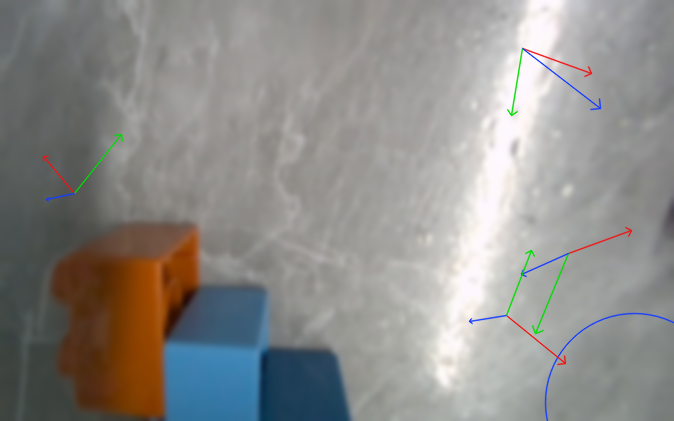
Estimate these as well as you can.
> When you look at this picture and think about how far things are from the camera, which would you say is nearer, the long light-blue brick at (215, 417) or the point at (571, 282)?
long light-blue brick at (215, 417)
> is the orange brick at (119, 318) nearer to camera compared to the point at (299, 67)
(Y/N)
Y
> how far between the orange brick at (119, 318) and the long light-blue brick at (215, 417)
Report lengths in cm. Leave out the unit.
2.7
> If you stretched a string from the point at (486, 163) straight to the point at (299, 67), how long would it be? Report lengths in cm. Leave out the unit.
5.0
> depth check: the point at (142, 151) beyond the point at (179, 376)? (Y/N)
Y
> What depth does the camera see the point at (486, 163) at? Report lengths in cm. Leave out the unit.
10.5
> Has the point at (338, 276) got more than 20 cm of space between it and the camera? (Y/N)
N
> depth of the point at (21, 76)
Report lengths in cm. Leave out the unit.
8.7
